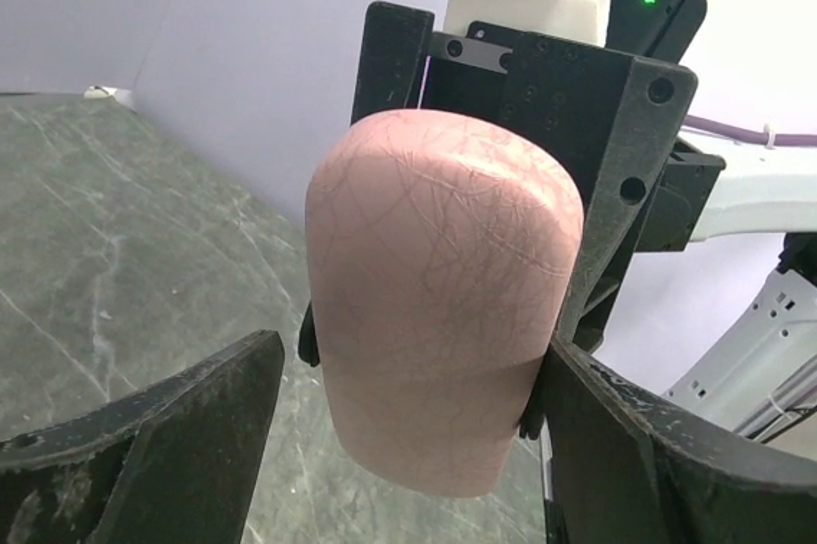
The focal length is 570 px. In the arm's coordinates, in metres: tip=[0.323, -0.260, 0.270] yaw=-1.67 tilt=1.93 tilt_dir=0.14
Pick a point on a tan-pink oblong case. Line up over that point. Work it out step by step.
Tan-pink oblong case: pixel (446, 222)
Spot straight below the gripper: (383, 416)
Error right in the picture ≈ -0.021 m, ignoring height (the point only appears right of the landing spot because of the viewpoint)
Error up in the picture ≈ -0.027 m, ignoring height (the point only appears above the landing spot because of the viewpoint)
Picture right, in the arm's axes = (cos(yaw), sin(yaw)) = (cos(-1.67), sin(-1.67)) = (-0.099, -0.995)
Picture up, in the arm's axes = (-sin(yaw), cos(yaw)) = (0.995, -0.099)
Move = error right × picture right + error up × picture up = -0.021 × (-0.099, -0.995) + (-0.027) × (0.995, -0.099) = (-0.025, 0.024) m
Goal = tip + move = (0.323, -0.260) + (-0.025, 0.024) = (0.298, -0.236) m
Distance to move = √((-0.025)² + 0.024²) = 0.035 m
Already lined up (within 0.02 m)? 0.035 ≥ 0.02, so no
